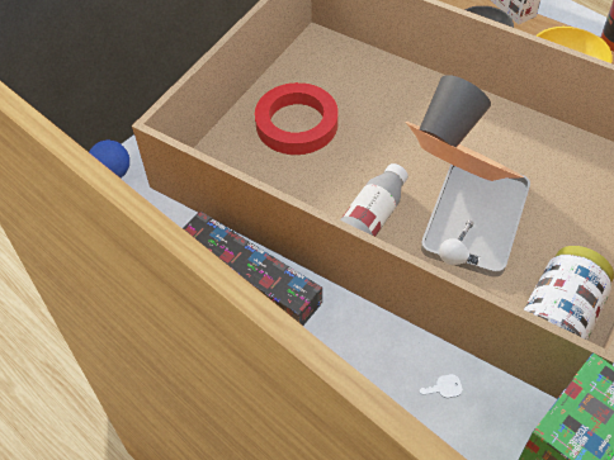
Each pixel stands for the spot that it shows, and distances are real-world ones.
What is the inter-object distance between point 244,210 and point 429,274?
25.0 cm

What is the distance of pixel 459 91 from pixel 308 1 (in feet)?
1.130

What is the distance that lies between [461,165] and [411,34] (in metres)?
0.288

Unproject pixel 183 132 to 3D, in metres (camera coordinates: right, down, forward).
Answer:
(-0.164, -0.129, 1.066)

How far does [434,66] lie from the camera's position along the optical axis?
1.178 meters

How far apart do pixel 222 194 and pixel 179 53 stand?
0.512 meters

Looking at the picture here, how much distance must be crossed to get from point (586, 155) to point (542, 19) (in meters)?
0.282

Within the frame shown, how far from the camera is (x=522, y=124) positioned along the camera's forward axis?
1.118 metres

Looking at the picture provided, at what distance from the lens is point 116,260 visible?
727mm

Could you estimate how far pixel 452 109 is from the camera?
3.232 feet

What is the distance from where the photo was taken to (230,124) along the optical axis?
1131 millimetres

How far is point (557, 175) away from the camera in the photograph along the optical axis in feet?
3.491

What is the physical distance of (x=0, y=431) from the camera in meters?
1.750

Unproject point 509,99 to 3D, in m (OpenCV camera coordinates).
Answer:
(0.289, -0.186, 1.144)

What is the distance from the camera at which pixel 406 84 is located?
3.838ft

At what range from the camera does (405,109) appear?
3.741ft

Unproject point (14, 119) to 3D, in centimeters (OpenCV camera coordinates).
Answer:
(-24.5, -9.2, 67.5)
